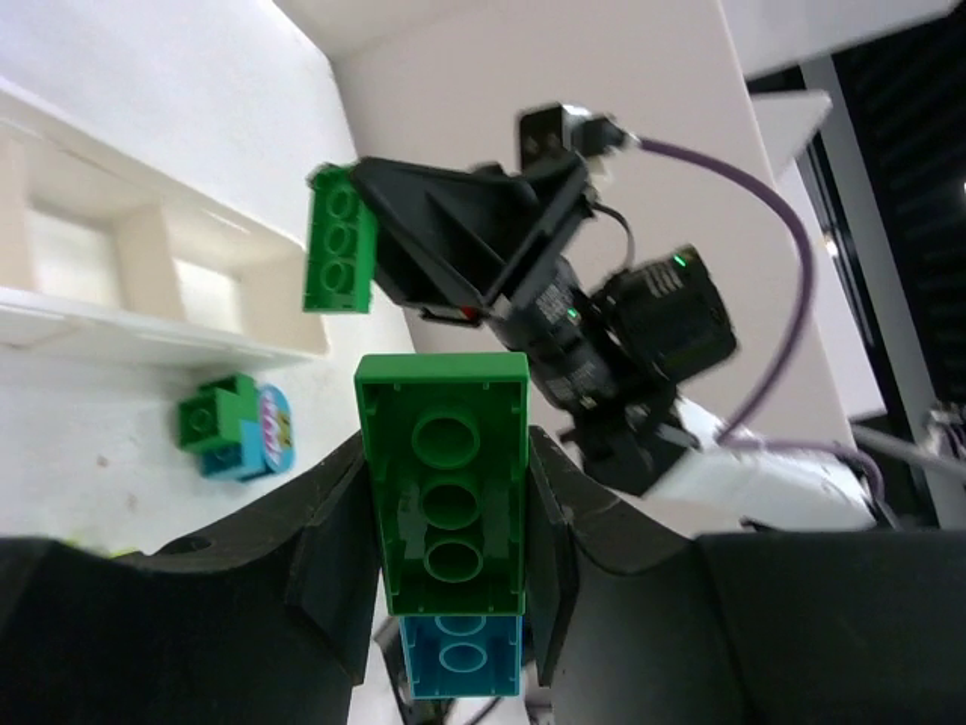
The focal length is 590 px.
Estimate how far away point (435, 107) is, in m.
0.88
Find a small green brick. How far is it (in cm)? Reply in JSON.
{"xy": [209, 422], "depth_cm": 35.3}
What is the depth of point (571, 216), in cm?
30.1
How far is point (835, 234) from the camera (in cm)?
366.2
